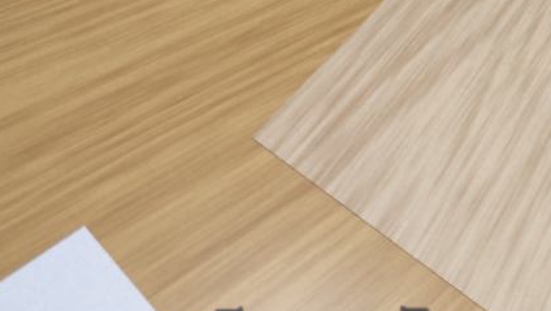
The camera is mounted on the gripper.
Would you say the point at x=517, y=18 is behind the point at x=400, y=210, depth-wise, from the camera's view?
yes

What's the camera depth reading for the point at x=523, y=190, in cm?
30.6 centimetres

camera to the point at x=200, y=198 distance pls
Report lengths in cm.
27.3 centimetres

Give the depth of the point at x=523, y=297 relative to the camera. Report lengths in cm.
27.5 centimetres

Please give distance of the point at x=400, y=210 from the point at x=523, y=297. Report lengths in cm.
7.2 centimetres

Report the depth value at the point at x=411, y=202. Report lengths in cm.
29.0 centimetres

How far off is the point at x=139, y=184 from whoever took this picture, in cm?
27.1 centimetres

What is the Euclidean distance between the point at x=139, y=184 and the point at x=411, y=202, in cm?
13.2 centimetres

